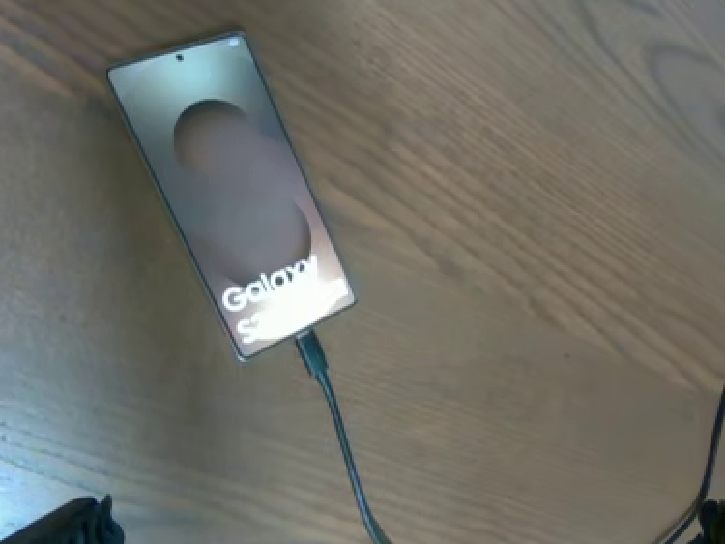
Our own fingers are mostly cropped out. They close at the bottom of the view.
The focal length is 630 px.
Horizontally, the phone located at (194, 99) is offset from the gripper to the left.
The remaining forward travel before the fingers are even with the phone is 27.1 centimetres.
